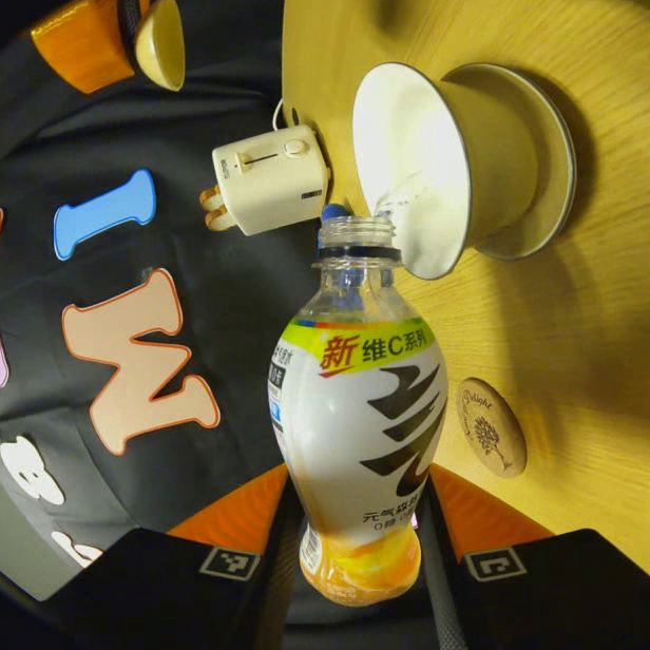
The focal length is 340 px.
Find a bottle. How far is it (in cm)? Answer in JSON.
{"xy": [356, 367], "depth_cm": 8.6}
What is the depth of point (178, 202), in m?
0.608
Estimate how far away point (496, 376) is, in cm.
22.2
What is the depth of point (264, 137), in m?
0.386
